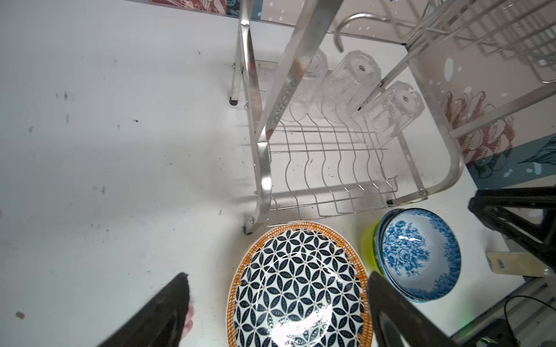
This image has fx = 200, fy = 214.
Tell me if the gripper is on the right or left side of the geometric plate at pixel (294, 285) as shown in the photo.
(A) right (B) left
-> (B) left
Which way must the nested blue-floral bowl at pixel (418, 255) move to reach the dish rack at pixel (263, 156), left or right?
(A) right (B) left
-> (B) left
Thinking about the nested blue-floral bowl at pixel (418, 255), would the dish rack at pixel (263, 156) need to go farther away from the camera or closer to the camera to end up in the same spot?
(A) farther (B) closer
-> (A) farther
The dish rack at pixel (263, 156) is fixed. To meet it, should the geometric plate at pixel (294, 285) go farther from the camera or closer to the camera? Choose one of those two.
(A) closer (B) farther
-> (A) closer
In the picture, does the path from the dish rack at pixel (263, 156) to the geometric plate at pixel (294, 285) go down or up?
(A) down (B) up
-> (A) down
